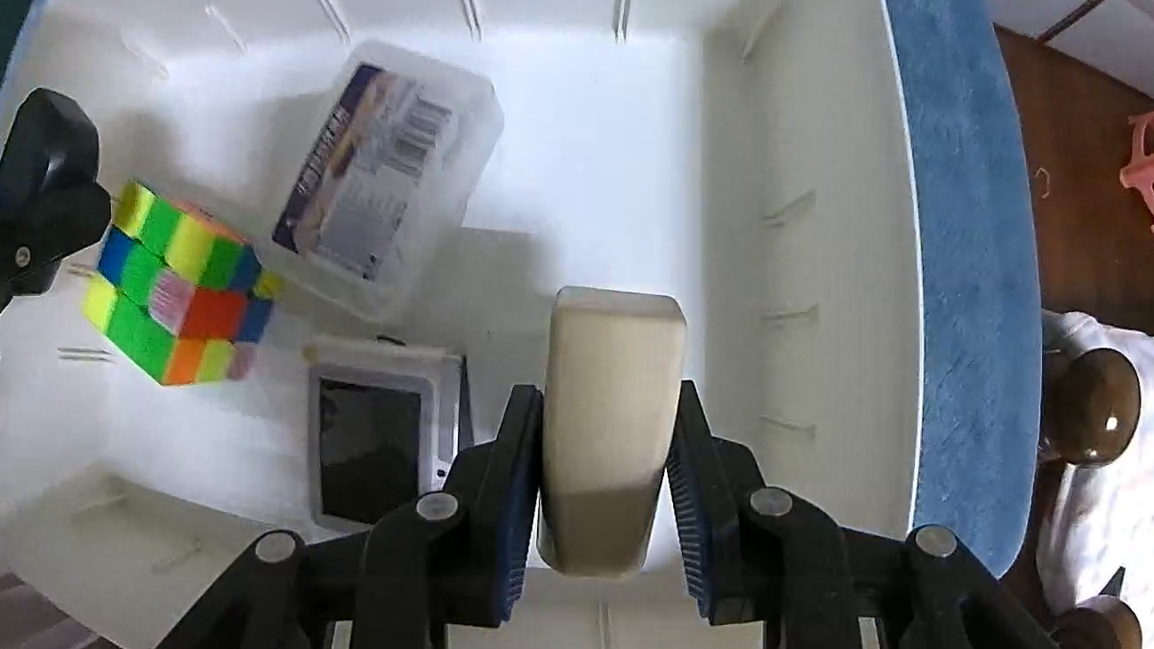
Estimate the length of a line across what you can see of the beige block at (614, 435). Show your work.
Physical size ≈ 2.2 cm
Edges: (543, 428), (670, 441)
Size in pixels = sqrt((670 - 543)^2 + (441 - 428)^2) = 128 px
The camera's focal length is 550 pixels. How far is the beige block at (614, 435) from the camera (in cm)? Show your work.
Depth = focal length * physical size / size in pixels = 550 * 2.2 / 128 = 9.5 cm
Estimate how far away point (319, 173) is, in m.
0.158
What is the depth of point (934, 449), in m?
0.186
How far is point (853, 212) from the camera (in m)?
0.138
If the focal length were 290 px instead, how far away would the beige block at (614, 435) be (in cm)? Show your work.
Depth = focal length * physical size / size in pixels = 290 * 2.2 / 128 = 5.0 cm
